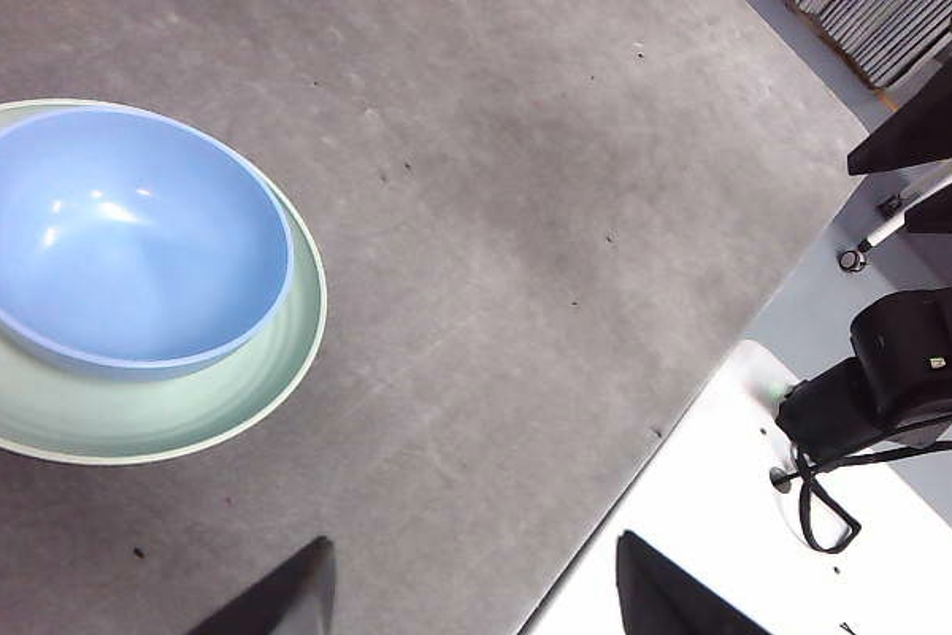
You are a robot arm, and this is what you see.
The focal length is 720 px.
In standard image coordinates, is the x value of the bowl at x=116, y=240 less than half the image width?
A: yes B: no
Answer:
A
Poking the bowl at x=116, y=240 so it moves toward the image's vertical centre line: right or left side?
A: left B: right
Answer:
A
